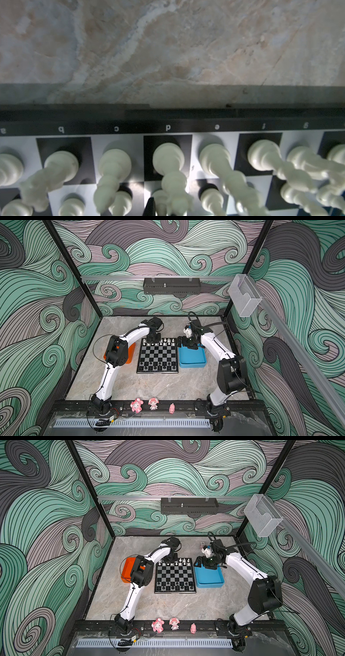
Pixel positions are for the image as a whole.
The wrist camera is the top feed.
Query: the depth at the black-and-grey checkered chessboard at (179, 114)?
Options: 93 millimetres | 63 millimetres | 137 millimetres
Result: 93 millimetres
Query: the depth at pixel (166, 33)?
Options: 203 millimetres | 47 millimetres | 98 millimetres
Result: 98 millimetres
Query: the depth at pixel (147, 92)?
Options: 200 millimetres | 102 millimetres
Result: 102 millimetres
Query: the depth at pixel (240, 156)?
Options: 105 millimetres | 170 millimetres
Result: 105 millimetres
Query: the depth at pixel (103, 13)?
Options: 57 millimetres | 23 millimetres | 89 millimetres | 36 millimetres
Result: 89 millimetres
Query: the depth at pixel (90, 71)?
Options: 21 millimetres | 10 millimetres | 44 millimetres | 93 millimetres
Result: 93 millimetres
